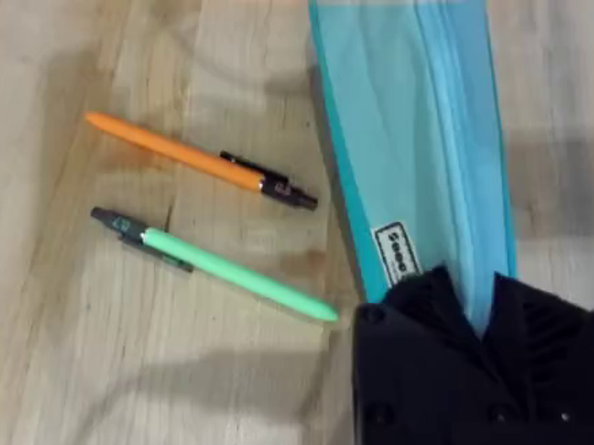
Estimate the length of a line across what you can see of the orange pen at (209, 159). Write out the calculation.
Physical span ≈ 14.5 cm
Opposite edges: (89, 112), (317, 202)
Span in the image = √((317 - 89)² + (202 - 112)²) = 245 px
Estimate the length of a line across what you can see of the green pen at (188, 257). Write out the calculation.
Physical span ≈ 14.4 cm
Opposite edges: (91, 214), (331, 320)
Span in the image = √((331 - 91)² + (320 - 214)²) = 262 px
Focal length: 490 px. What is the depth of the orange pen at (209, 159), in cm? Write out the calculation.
Depth = focal length × physical span / span in the image = 490 × 14.5 / 245 = 29.0 cm
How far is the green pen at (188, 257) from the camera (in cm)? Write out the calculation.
Depth = focal length × physical span / span in the image = 490 × 14.4 / 262 = 26.9 cm
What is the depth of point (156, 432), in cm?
24.3
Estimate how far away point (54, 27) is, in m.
0.32
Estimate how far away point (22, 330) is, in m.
0.26
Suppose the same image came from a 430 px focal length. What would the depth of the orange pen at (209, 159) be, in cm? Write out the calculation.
Depth = focal length × physical span / span in the image = 430 × 14.5 / 245 = 25.4 cm
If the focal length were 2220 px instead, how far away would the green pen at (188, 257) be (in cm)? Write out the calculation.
Depth = focal length × physical span / span in the image = 2220 × 14.4 / 262 = 122.0 cm
